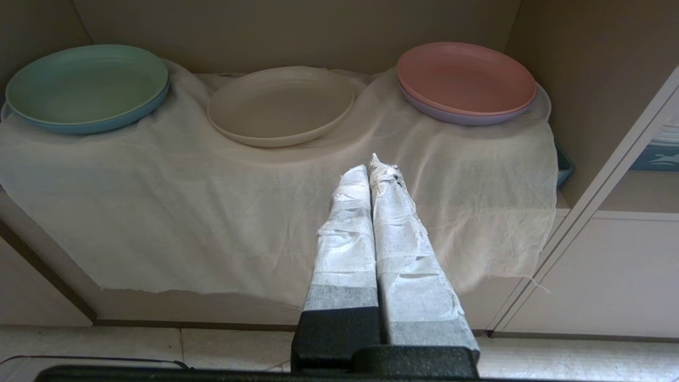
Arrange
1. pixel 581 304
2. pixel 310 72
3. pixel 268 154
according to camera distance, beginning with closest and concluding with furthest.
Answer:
pixel 268 154
pixel 310 72
pixel 581 304

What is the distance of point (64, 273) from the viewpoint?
1.885ft

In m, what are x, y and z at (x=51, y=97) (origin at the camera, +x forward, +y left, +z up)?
(0.470, 0.403, 0.132)

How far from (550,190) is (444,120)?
0.549 feet

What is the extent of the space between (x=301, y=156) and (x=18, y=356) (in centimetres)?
74.6

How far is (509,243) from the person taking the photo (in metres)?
0.491

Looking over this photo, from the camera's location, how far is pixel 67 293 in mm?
604

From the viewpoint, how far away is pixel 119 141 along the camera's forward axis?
42.5 centimetres

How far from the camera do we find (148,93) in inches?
18.99

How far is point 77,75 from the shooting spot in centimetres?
51.6

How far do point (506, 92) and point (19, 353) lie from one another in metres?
1.042

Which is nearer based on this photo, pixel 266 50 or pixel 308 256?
pixel 308 256

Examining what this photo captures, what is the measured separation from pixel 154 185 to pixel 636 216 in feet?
2.070

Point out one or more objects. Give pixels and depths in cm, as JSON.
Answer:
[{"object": "cream plate", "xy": [281, 104], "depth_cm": 49.9}]

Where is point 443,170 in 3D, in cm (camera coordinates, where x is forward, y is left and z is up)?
(43.2, -12.7, 2.8)

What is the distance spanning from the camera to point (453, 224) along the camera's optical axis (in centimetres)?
46.0

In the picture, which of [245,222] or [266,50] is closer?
[245,222]

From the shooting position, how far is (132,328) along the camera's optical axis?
0.729 metres
